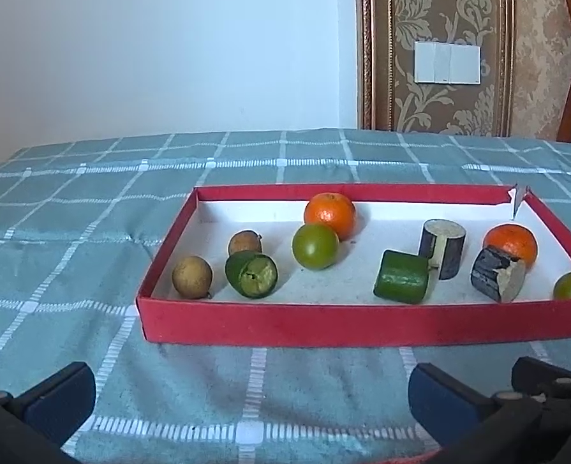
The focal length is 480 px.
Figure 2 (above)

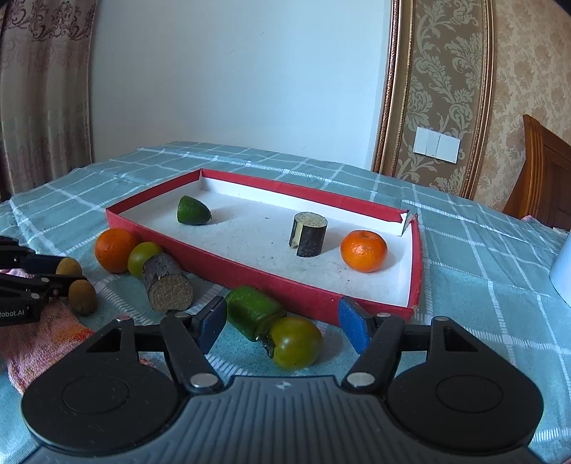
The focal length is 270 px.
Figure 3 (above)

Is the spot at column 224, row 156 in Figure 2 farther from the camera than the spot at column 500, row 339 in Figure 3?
Yes.
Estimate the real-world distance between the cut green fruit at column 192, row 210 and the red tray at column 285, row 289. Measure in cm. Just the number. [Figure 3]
15.8
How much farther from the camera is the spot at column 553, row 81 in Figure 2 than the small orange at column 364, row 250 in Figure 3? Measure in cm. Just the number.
85.0
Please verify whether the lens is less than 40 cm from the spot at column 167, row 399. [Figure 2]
Yes.
